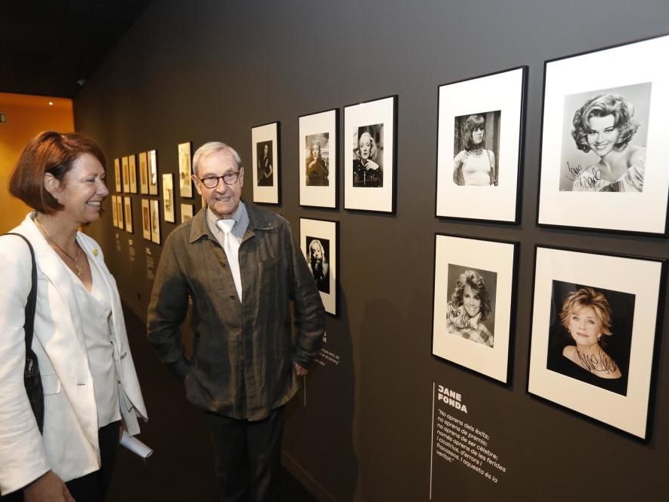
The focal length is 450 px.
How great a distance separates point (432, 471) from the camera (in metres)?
1.99

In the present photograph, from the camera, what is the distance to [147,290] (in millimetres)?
6102

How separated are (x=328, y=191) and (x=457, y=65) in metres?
0.96

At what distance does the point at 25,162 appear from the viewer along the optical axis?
4.61 feet

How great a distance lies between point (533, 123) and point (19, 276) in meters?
1.60

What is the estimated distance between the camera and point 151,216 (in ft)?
18.0

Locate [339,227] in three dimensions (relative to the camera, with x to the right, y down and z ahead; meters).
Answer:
(0.03, -0.12, 2.41)

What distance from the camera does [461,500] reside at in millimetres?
1861

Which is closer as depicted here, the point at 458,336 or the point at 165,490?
the point at 458,336

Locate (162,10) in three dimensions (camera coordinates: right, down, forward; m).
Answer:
(-1.76, -2.47, 4.63)

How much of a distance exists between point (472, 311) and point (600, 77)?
869 millimetres

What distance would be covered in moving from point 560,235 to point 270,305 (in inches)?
46.5

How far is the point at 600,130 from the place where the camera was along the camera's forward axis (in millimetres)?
1287

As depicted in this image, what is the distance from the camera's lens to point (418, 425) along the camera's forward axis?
204 centimetres

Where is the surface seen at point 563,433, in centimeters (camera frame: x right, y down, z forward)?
(74, 59, 148)

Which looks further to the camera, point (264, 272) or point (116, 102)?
point (116, 102)

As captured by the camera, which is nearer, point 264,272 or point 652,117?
point 652,117

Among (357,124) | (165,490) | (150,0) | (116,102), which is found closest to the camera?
(357,124)

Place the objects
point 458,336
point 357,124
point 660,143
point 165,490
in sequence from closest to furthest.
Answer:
point 660,143 → point 458,336 → point 357,124 → point 165,490

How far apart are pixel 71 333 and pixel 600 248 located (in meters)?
1.60

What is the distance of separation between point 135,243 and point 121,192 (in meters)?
1.07

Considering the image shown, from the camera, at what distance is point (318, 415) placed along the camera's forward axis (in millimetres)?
2759

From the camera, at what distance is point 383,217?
2.12 meters
